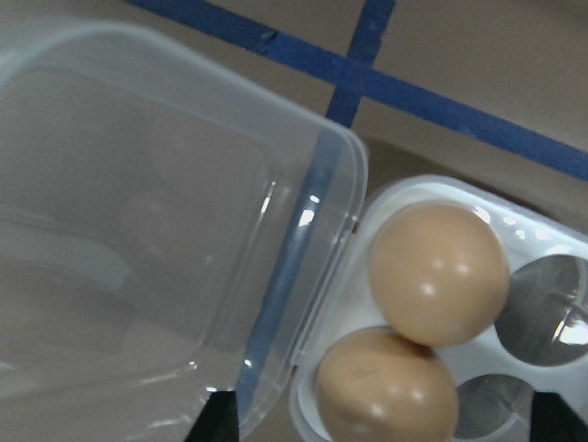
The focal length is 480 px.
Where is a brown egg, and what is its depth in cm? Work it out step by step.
Pixel: (387, 393)
Edges: (319, 368), (452, 433)
Size in pixels = sqrt((452 - 319)^2 + (433 - 368)^2) = 148 px
Actual size ≈ 4.4 cm
Depth = focal length * actual size / size in pixels = 480 * 4.4 / 148 = 14.3 cm
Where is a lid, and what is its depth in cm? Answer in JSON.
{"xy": [180, 206], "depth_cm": 17.7}
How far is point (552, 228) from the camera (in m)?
0.154
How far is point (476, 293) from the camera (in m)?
0.133
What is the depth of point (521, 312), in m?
0.181
